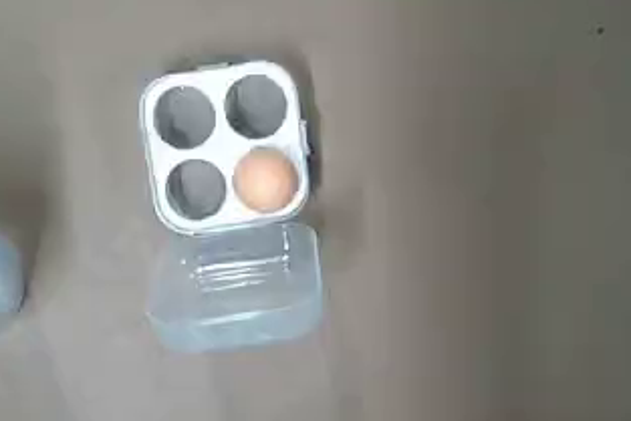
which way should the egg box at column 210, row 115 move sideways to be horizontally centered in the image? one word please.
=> Right.
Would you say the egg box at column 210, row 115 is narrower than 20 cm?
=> Yes.
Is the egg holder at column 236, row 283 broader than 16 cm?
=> No.
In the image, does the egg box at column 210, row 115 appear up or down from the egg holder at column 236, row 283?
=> Up.
